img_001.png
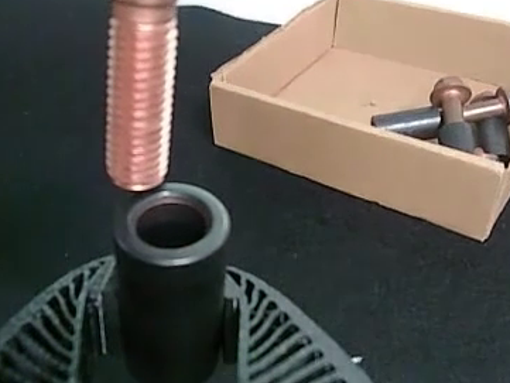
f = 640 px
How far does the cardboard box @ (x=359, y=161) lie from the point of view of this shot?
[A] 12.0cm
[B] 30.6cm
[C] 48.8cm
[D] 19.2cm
[B]
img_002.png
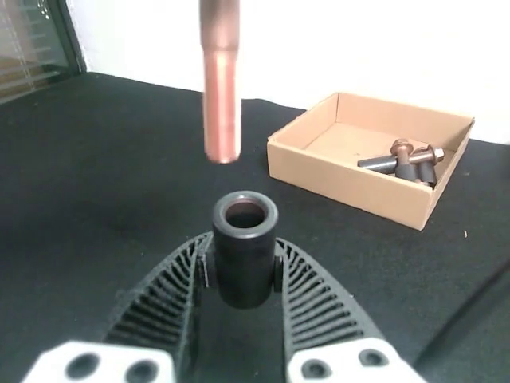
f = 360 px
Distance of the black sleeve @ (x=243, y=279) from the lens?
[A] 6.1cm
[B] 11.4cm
[B]
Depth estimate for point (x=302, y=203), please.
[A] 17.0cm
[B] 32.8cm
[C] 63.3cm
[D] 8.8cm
[B]
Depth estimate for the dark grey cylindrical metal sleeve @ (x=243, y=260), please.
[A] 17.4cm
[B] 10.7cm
[B]
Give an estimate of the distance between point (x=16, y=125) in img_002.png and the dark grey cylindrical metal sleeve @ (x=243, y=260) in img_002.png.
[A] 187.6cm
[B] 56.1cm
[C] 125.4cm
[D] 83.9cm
[B]
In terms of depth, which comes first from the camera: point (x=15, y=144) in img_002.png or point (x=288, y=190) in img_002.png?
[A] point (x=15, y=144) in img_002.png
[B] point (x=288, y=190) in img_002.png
[B]
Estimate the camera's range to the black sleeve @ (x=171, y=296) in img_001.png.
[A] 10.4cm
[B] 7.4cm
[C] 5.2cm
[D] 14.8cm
[A]
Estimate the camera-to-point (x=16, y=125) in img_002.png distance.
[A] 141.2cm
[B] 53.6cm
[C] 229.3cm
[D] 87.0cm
[B]
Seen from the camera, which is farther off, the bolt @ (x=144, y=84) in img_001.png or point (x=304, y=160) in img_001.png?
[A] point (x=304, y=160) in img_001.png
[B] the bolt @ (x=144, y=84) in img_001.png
[A]
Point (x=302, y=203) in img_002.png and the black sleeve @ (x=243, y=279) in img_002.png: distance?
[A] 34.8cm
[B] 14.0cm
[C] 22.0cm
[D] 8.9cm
[C]
